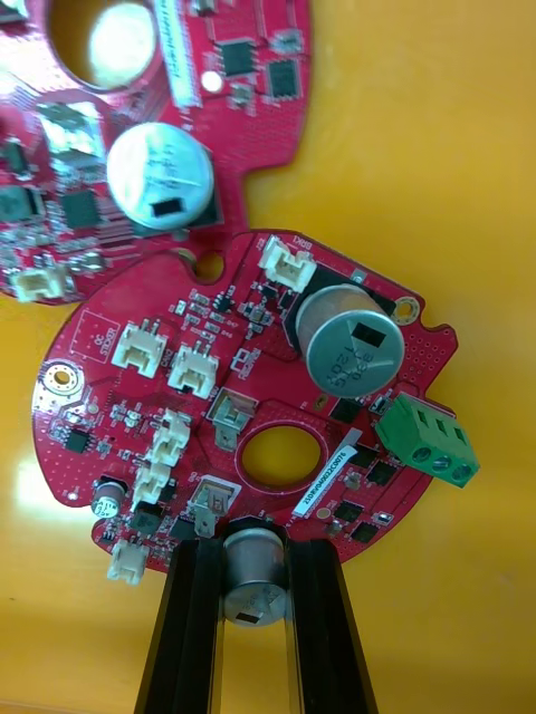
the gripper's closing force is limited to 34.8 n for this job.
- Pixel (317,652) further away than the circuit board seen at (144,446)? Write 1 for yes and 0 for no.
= 0
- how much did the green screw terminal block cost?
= i can't tell its price from a photo.
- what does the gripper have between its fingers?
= it has a silvery cylindrical component, which looks like a capacitor, between its black fingers.
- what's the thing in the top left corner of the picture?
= it's part of a red circuit board with electronic components on it.
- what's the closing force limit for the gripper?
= the closing force limit is 34.8 n.
